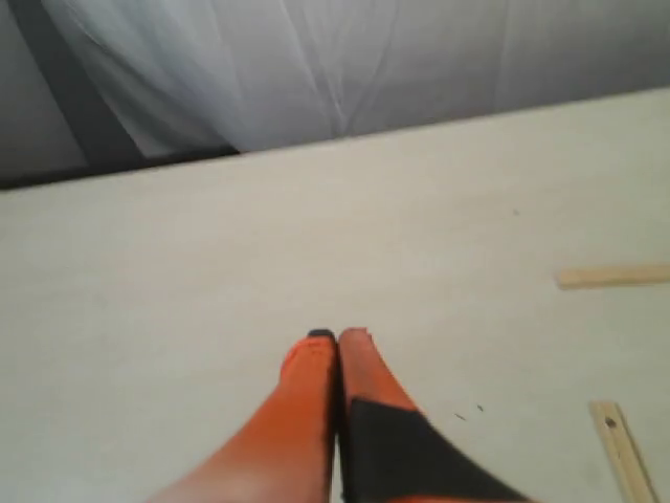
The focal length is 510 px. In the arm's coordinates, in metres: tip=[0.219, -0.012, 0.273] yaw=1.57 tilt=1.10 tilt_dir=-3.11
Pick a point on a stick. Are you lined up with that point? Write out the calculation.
Stick: pixel (631, 481)
Spot straight below the gripper: below the image
Offset right in the image ≈ 0.189 m
Offset up in the image ≈ 0.055 m
Image right, in the arm's axes = (cos(yaw), sin(yaw)) = (cos(1.57), sin(1.57)) = (0.001, 1.000)
Image up, in the arm's axes = (-sin(yaw), cos(yaw)) = (-1.000, 0.001)
Move = offset right × image right + offset up × image up = 0.189 × (0.001, 1.000) + 0.055 × (-1.000, 0.001) = (-0.055, 0.189) m
Goal = tip + move = (0.219, -0.012) + (-0.055, 0.189) = (0.164, 0.177) m
Distance to move = √((-0.055)² + 0.189²) = 0.197 m
Lined up (within 0.02 m)? 0.197 ≥ 0.02, so no
